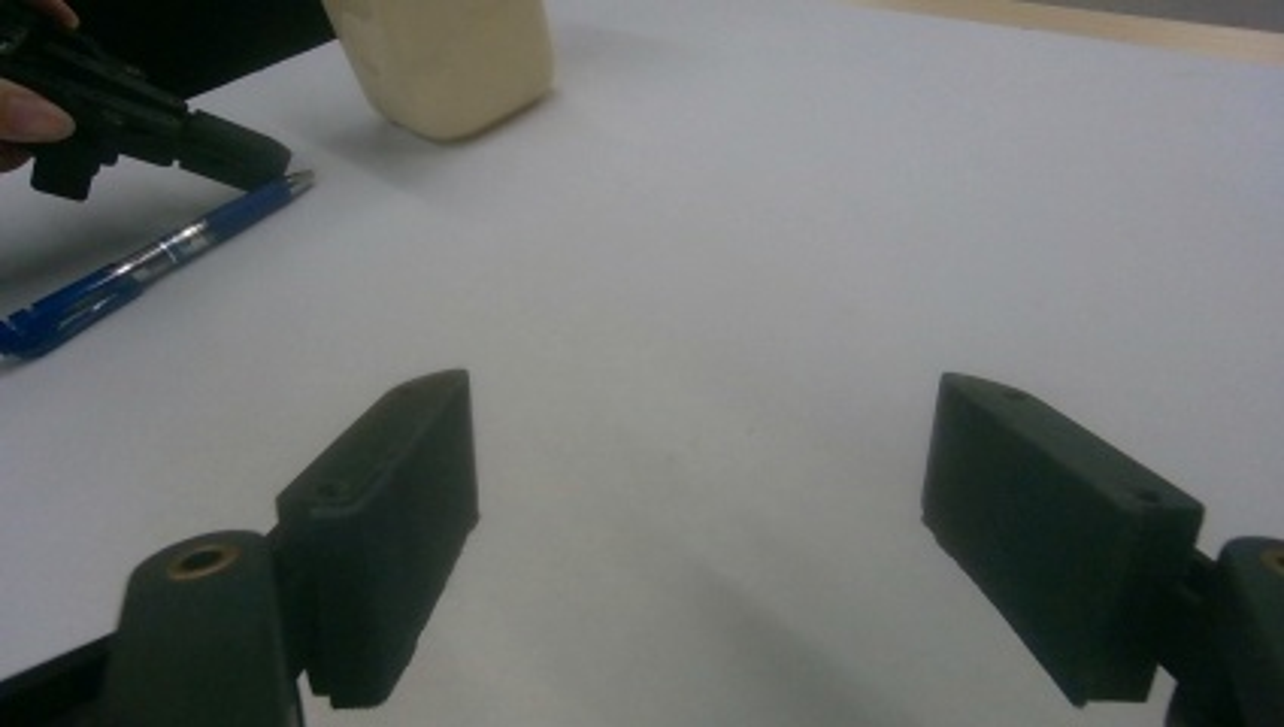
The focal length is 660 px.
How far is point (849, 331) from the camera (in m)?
0.205
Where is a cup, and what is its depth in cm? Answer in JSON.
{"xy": [446, 56], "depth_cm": 29.5}
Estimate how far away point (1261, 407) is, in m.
0.168
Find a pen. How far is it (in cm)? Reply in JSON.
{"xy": [40, 325], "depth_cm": 24.6}
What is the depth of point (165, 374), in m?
0.231
